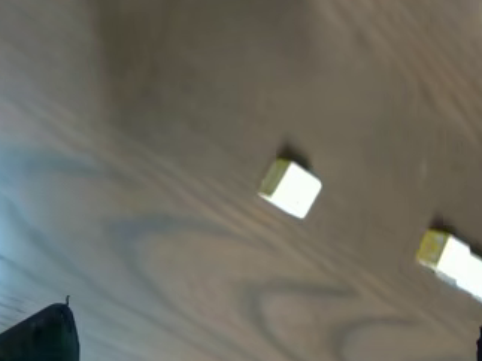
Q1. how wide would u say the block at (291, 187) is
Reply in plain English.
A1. To grasp the block at (291, 187), the gripper must open about 38 millimetres.

